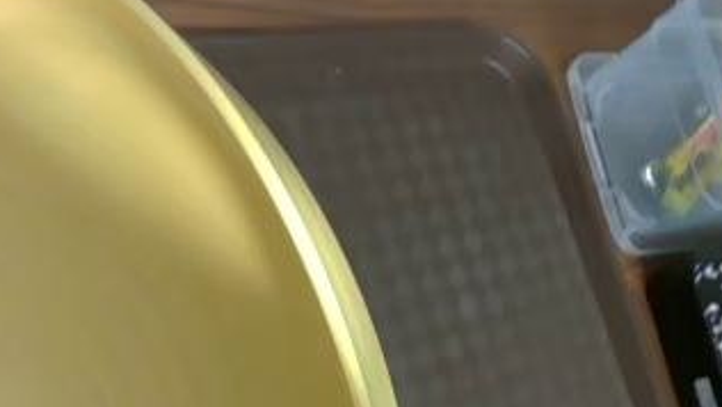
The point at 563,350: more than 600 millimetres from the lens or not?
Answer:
No.
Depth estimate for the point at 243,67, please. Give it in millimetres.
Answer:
Around 393 millimetres.
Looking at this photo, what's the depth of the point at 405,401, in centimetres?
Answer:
Close to 36.9 centimetres.
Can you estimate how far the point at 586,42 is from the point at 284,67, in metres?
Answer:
roughly 0.231 metres
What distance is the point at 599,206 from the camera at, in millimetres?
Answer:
Approximately 464 millimetres.
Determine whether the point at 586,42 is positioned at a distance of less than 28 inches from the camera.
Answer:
Yes.
